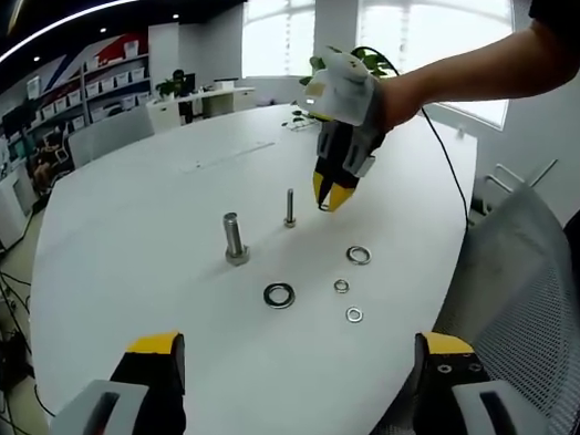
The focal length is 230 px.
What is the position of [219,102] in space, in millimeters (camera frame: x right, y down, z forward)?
(-987, -1644, 2933)

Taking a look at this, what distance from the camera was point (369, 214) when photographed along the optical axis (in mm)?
391

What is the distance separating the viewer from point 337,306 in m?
0.241

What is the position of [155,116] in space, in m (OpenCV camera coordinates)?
(-1.454, -1.125, 2.081)

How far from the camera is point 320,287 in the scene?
0.861 feet

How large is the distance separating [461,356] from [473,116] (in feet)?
8.846

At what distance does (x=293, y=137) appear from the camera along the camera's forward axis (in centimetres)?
75.9

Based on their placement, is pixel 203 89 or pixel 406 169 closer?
pixel 406 169

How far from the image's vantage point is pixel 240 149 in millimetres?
640

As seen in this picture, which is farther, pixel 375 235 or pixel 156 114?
pixel 156 114

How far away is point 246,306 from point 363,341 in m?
0.130

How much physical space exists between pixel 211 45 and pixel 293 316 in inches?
197.27

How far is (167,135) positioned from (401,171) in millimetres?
890

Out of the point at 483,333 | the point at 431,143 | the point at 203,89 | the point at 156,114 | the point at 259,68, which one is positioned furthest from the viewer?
the point at 259,68

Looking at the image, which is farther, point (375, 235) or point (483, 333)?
point (375, 235)

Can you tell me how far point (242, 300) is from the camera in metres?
0.244

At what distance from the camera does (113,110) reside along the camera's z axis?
2724 mm

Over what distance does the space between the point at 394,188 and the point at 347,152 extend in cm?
24.1

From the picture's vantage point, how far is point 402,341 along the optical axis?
19.9 centimetres

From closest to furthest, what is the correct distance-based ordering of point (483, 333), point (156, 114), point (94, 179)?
point (483, 333) → point (94, 179) → point (156, 114)

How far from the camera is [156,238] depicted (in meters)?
0.324

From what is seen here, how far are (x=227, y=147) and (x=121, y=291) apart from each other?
52.3 centimetres

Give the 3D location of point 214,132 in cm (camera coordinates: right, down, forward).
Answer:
(-29.1, -33.2, 83.1)
